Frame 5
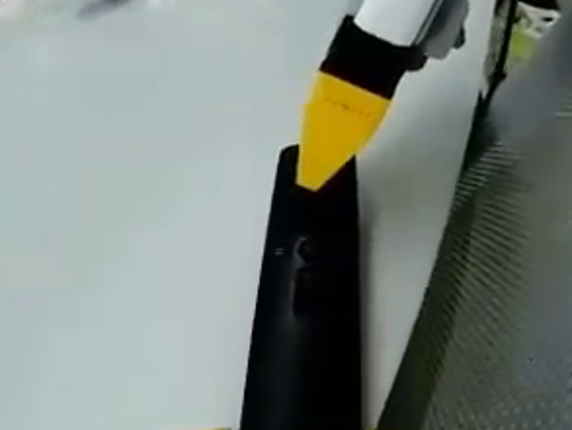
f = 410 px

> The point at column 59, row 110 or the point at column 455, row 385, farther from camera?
point at column 59, row 110
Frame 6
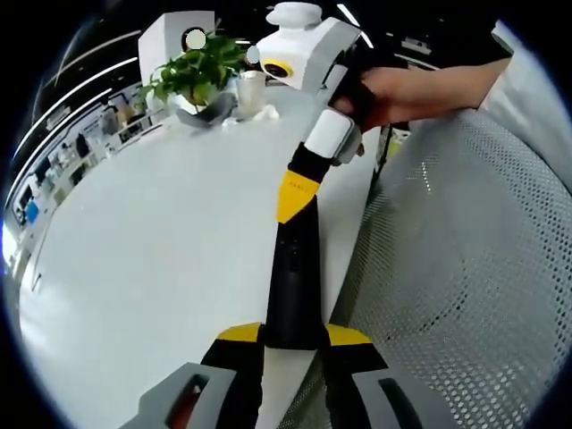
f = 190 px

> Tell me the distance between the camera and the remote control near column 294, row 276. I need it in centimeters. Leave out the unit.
13.0
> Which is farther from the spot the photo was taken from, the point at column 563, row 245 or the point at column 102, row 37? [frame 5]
point at column 102, row 37
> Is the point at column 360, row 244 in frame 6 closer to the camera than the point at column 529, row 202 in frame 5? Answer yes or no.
No
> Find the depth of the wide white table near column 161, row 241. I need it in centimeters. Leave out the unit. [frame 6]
17.9
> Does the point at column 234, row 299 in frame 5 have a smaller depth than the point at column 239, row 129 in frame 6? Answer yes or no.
Yes
